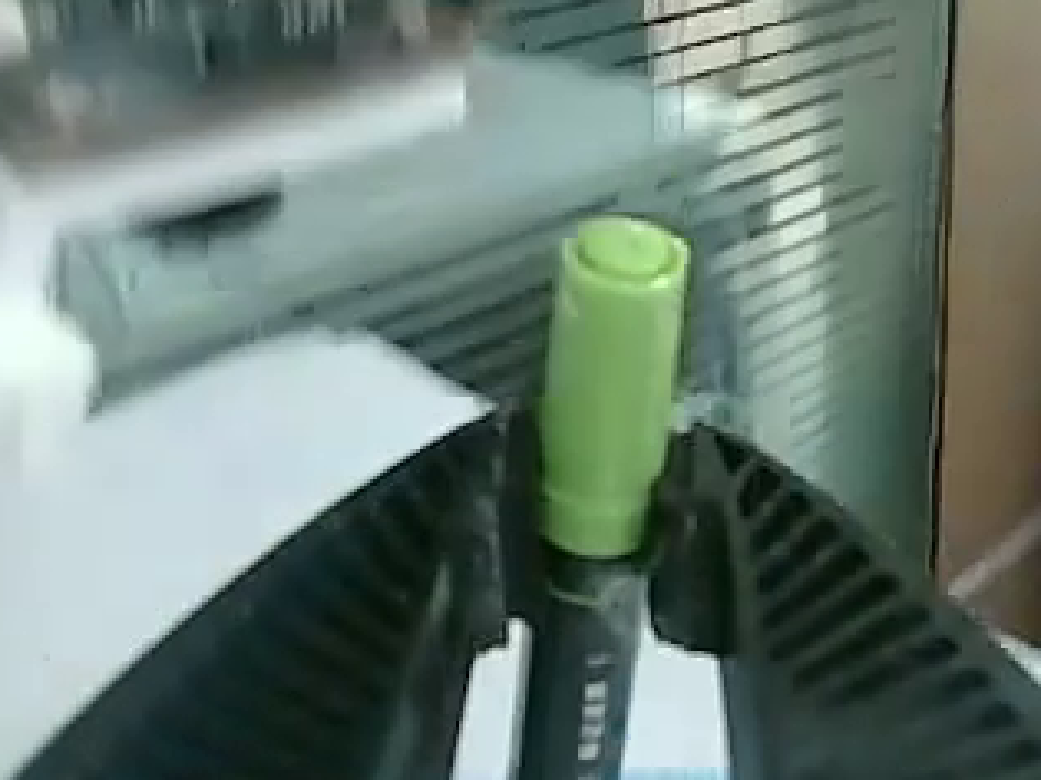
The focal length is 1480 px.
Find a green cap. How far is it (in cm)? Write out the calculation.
Position in the image: (619, 269)
Opposite edges: (589, 557), (629, 219)
Apparent size = √((629 - 589)² + (557 - 219)²) = 340 px
True size ≈ 3.1 cm
Depth = focal length · true size / apparent size = 1480 · 3.1 / 340 = 13.5 cm
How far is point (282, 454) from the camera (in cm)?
70.0
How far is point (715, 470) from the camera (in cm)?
12.4
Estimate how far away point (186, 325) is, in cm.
80.4
